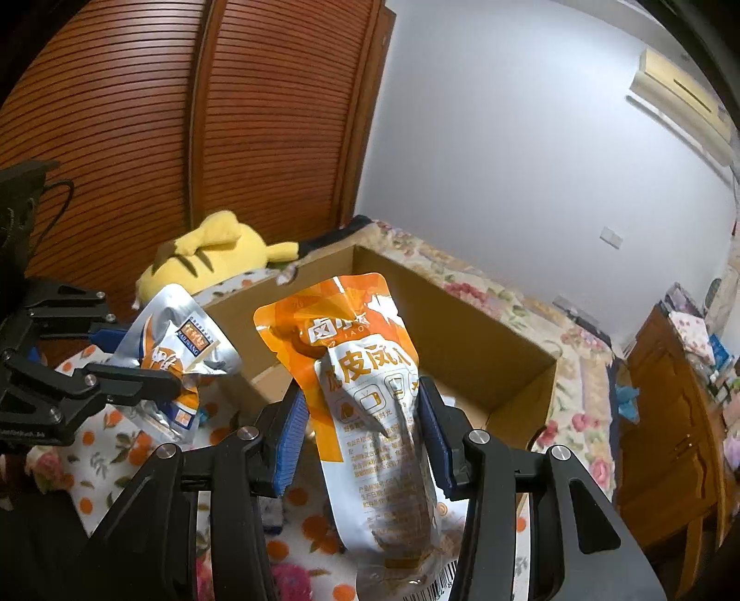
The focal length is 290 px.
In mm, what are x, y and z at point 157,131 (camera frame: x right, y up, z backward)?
(-549, 468, -506)

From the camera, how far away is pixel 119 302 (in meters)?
0.645

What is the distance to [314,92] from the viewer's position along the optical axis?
814 millimetres

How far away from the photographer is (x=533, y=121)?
128.5 centimetres

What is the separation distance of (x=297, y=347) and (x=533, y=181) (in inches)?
77.24

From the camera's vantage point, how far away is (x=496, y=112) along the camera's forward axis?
138.6 centimetres

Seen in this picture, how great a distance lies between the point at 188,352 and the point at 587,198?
2.054 metres

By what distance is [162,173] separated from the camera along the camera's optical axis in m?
0.592

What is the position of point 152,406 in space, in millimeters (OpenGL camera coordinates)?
(-112, -54, -116)

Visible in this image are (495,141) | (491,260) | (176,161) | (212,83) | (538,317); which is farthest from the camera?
(491,260)

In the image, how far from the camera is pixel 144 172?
1.778ft

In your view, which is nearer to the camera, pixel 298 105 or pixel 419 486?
pixel 419 486

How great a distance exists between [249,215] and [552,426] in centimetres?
119.3

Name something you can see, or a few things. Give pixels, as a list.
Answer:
- pink snack [292, 578]

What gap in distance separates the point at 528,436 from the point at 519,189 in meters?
1.841

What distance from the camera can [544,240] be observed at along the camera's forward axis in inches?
63.23

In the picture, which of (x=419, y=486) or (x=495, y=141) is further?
(x=495, y=141)

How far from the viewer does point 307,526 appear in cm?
20.1
